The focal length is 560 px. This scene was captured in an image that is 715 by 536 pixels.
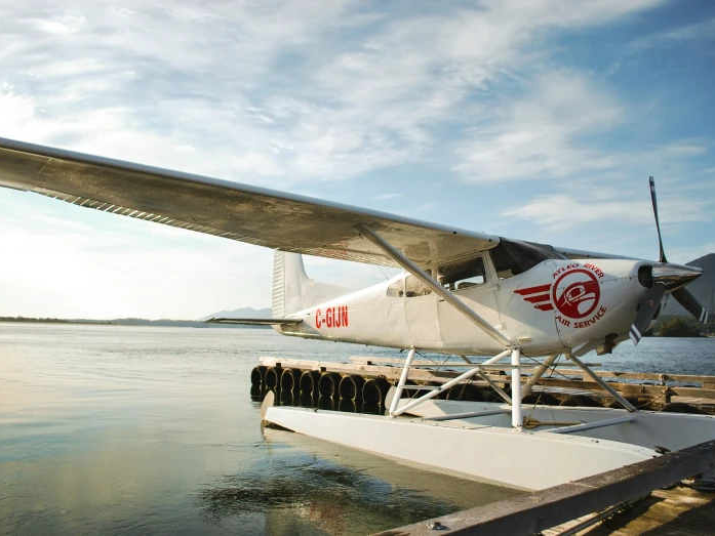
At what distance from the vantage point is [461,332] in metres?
7.07

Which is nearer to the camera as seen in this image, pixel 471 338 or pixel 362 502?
pixel 362 502

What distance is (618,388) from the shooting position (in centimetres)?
959

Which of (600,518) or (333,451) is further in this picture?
(333,451)

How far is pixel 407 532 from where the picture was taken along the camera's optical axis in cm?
203

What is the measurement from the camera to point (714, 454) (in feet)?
11.7

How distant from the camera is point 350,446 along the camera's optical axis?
712 centimetres

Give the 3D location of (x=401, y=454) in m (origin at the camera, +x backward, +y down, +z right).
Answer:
(-6.45, 2.14, 0.51)

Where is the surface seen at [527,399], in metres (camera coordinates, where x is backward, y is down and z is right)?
(-10.87, 2.53, 3.29)

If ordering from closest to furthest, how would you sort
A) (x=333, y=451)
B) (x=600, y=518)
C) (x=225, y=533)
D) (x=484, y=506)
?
1. (x=484, y=506)
2. (x=600, y=518)
3. (x=225, y=533)
4. (x=333, y=451)

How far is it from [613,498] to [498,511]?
2.80 feet

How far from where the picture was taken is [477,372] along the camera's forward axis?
722 centimetres

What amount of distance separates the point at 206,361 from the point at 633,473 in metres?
29.8

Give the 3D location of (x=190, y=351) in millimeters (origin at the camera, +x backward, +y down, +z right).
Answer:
(-42407, 6257, -12572)

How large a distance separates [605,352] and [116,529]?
496 centimetres

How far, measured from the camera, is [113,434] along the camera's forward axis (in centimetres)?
894

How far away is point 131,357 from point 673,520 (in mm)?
33481

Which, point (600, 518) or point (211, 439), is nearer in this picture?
point (600, 518)

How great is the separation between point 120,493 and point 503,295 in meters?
4.58

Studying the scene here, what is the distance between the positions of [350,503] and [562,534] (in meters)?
2.48

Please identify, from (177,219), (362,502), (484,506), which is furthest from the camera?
(177,219)

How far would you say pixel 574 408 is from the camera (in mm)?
7441

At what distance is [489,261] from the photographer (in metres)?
6.75
